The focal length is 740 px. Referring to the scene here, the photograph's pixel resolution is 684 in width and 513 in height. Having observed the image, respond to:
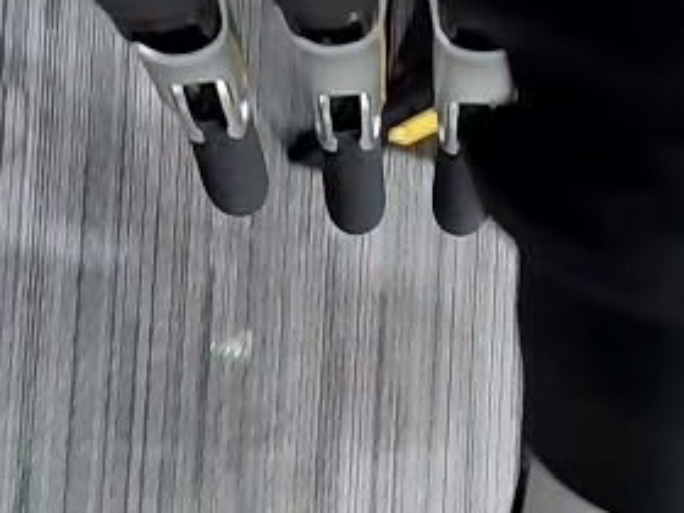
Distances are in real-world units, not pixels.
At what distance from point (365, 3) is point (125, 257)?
52.7 centimetres

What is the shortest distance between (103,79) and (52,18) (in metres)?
0.052

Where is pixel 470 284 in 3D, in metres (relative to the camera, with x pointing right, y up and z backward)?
(0.138, -0.030, -0.787)

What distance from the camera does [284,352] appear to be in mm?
663

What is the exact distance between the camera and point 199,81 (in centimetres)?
14.5

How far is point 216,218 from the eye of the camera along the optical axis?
66.6 centimetres

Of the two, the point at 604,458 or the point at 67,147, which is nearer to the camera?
the point at 604,458

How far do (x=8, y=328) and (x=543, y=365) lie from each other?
0.570 meters

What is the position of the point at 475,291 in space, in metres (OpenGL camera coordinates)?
(0.144, -0.037, -0.787)

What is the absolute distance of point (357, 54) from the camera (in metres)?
0.149

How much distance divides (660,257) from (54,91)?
24.85 inches

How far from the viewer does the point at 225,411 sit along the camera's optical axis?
62.8 centimetres

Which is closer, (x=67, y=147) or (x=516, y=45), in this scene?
(x=516, y=45)

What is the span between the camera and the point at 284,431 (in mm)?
648

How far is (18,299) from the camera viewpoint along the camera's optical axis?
58.4 cm

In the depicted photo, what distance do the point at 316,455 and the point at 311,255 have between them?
7.23 inches

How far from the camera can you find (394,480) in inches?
27.18

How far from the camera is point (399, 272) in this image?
0.742m

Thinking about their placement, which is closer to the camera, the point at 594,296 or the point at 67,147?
the point at 594,296

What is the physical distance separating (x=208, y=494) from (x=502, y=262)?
407mm

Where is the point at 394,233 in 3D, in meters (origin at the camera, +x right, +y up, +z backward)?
(0.054, 0.021, -0.750)
